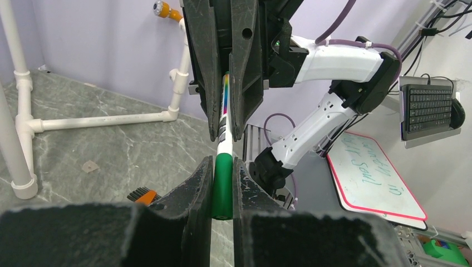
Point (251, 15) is 47.2 cm above the table.
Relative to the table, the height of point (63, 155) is 0.0 cm.
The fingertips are 40.9 cm off the table.
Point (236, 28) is 46.1 cm above the table.
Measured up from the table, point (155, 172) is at 0.0 cm.
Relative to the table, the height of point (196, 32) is 44.9 cm.
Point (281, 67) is 40.3 cm above the table.
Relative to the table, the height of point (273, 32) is 43.8 cm.
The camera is 51.7 cm above the table.
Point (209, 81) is 42.9 cm above the table.
